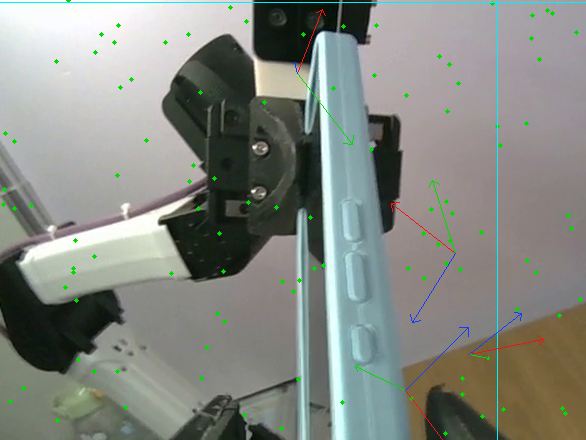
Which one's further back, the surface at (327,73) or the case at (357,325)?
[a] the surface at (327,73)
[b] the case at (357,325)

a

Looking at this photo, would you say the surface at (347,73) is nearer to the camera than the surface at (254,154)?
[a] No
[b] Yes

b

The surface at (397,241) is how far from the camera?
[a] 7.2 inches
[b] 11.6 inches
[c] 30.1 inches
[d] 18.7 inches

c

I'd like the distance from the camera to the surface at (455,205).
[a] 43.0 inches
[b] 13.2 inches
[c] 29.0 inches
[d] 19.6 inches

c

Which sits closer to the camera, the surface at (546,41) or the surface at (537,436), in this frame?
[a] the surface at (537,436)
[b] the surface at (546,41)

a

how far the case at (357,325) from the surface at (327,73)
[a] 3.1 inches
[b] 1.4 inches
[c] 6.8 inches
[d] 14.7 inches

a

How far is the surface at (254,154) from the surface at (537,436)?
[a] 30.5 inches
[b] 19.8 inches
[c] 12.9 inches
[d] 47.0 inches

b

